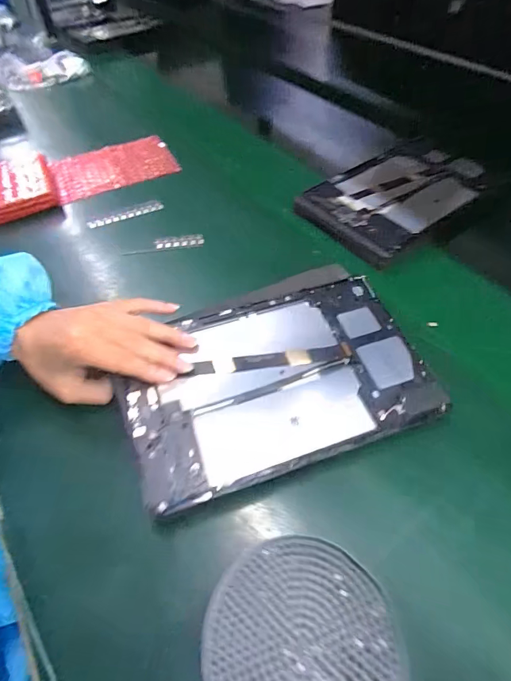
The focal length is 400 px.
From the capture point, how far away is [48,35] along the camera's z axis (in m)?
0.942

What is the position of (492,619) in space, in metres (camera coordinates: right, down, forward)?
(0.148, 0.174, 0.264)

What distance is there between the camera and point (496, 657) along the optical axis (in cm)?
25.3

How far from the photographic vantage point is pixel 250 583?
272mm

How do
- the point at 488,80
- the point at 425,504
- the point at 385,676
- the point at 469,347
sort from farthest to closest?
1. the point at 488,80
2. the point at 469,347
3. the point at 425,504
4. the point at 385,676

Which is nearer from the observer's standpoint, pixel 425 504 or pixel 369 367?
pixel 425 504

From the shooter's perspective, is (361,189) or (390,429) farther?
(361,189)

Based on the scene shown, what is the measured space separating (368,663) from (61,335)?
29.2 centimetres

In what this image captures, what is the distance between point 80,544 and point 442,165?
0.591 metres

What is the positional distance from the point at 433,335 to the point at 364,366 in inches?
4.13

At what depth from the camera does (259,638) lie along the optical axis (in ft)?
0.842

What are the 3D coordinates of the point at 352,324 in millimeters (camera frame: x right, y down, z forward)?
(87, -15, 361)

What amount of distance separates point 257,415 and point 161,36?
113.4 centimetres

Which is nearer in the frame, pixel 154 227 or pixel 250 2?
pixel 154 227

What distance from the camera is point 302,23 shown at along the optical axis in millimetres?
1114

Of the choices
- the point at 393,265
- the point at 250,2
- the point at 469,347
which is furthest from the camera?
the point at 250,2

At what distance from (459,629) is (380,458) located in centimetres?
10.8

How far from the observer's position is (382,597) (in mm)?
264

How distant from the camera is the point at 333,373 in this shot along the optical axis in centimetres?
33.5

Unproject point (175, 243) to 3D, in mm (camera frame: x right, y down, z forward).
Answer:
(-99, -120, 485)

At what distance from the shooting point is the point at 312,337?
1.160 ft

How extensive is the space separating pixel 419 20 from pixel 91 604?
1208mm

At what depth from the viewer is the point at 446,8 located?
837 mm
